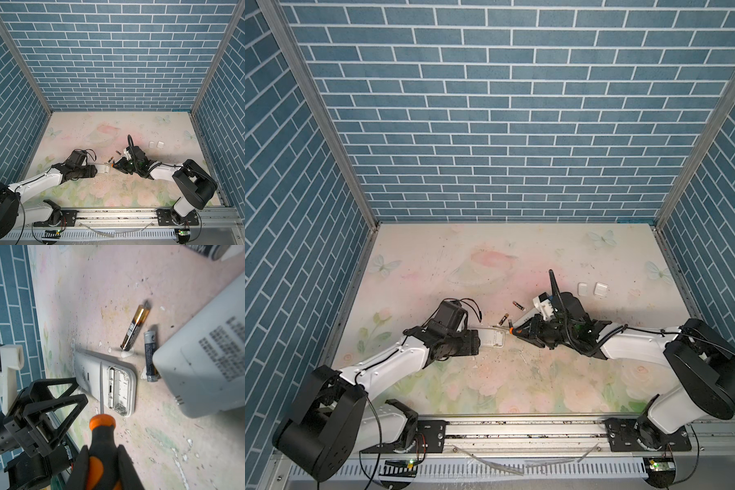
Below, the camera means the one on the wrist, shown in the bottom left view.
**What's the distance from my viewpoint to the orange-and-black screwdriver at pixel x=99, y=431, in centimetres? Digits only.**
8.9

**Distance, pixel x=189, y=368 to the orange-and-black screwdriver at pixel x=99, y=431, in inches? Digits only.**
2.7

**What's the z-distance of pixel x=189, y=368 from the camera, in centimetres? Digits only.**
9.6

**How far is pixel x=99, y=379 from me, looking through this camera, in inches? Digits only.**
7.3

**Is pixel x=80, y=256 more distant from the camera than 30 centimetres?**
No

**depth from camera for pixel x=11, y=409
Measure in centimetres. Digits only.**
16.5

